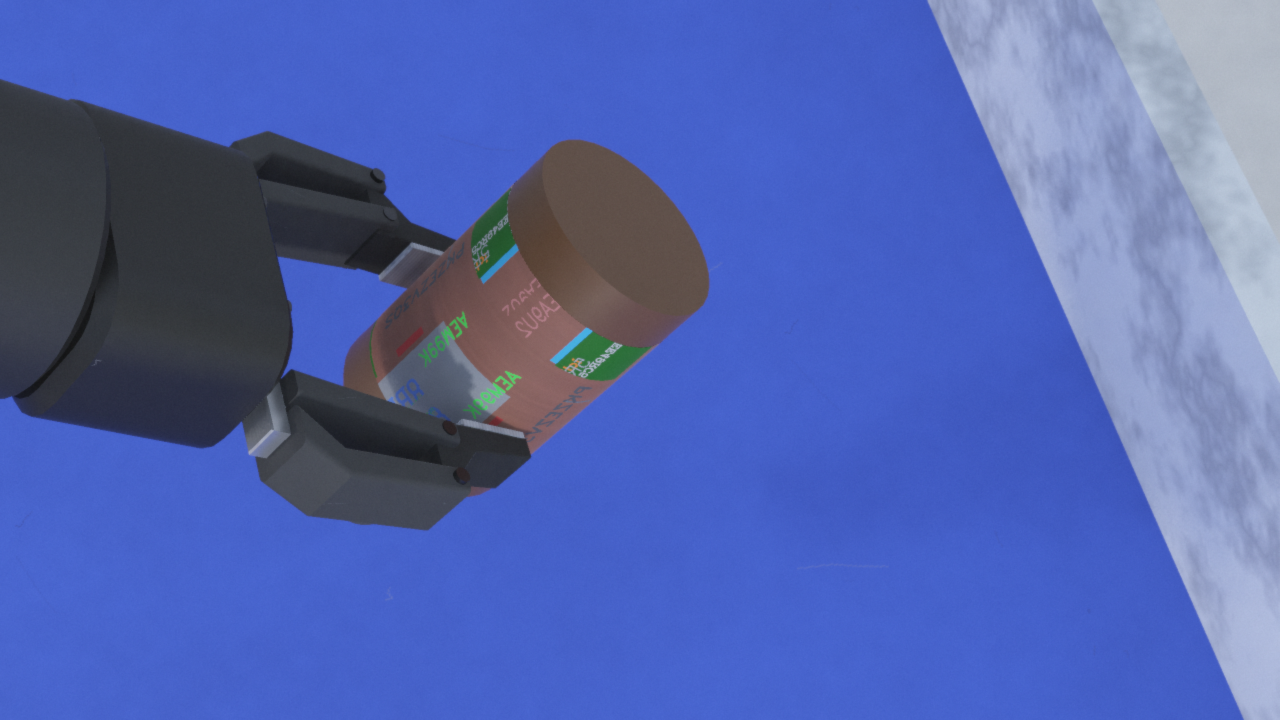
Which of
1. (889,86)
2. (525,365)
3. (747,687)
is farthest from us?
(889,86)

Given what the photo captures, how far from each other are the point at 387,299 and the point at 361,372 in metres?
0.18

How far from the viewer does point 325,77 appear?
0.77 metres

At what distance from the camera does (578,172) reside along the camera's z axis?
51.6 centimetres

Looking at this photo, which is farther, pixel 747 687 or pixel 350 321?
pixel 350 321

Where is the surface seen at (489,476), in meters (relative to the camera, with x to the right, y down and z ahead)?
(-0.042, 0.032, 0.527)

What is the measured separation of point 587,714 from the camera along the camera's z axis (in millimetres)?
649

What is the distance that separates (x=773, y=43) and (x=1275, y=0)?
4.174ft

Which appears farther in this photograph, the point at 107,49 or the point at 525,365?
the point at 107,49

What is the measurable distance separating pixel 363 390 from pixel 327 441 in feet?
0.23

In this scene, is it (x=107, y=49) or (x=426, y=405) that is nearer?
(x=426, y=405)

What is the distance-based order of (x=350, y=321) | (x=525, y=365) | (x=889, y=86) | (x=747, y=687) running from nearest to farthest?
(x=525, y=365) → (x=747, y=687) → (x=350, y=321) → (x=889, y=86)

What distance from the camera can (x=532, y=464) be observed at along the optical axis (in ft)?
2.27

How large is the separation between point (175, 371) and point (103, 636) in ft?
0.81

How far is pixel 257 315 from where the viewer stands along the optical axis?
0.46 metres

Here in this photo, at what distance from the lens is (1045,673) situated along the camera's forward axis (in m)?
0.66

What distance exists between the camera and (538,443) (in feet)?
1.78

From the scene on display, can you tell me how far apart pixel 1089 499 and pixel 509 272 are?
27.8 cm

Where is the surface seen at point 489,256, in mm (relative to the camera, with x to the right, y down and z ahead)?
(-40, -28, 509)

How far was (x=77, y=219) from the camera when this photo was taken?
0.42 metres

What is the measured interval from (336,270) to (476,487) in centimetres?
20.4

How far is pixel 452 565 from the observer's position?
2.211 feet

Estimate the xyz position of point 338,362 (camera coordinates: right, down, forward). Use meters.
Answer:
(-0.113, 0.001, 0.711)
